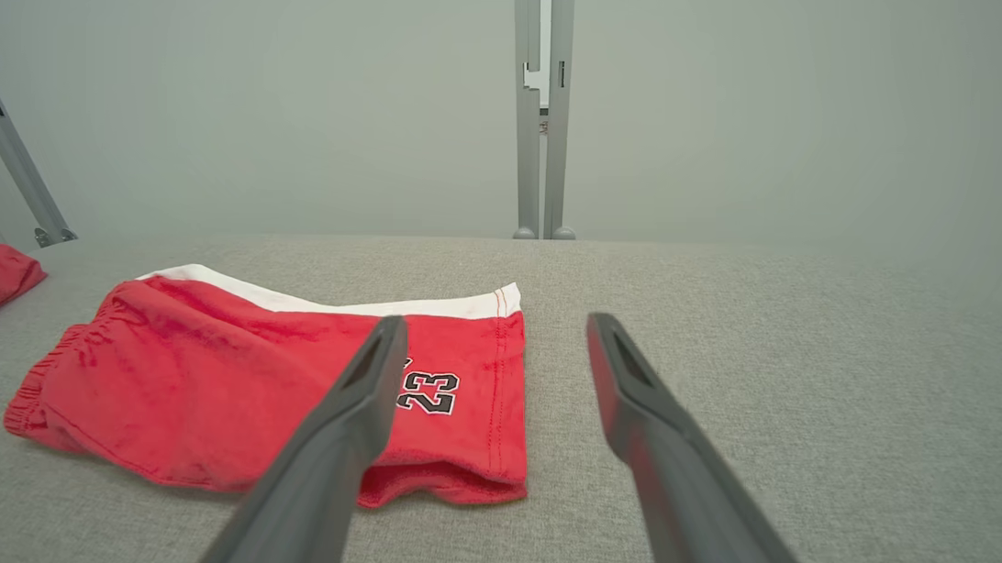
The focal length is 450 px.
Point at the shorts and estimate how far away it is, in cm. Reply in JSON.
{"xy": [260, 385], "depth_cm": 24.0}
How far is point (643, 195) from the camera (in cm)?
75.2
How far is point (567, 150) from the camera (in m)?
0.734
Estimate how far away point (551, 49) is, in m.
0.662
